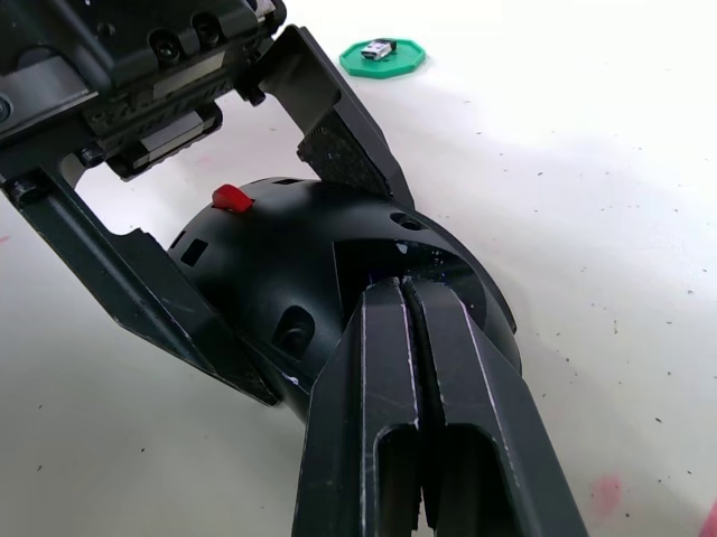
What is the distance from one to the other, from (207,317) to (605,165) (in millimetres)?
170

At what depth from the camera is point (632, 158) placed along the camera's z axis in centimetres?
18.3

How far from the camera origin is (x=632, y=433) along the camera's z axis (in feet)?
0.360

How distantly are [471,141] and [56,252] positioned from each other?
17.0 centimetres

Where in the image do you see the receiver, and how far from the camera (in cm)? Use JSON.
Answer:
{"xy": [382, 48], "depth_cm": 27.0}

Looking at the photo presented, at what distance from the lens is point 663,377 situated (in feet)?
0.388

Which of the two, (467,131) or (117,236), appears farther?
(467,131)

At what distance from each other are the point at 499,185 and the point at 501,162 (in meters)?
0.016

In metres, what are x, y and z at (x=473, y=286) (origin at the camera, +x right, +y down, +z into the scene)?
(0.030, 0.005, 0.112)

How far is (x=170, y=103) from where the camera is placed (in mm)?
111

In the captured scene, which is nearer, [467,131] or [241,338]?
[241,338]

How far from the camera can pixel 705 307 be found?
13.2 centimetres

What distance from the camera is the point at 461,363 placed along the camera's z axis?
0.063 metres

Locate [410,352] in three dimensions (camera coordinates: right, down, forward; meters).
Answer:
(0.008, 0.013, 0.066)

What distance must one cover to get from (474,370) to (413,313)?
0.051 ft

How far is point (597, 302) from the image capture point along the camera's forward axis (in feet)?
0.447

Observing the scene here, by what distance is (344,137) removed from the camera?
13.2cm

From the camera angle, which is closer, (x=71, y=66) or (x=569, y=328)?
(x=71, y=66)
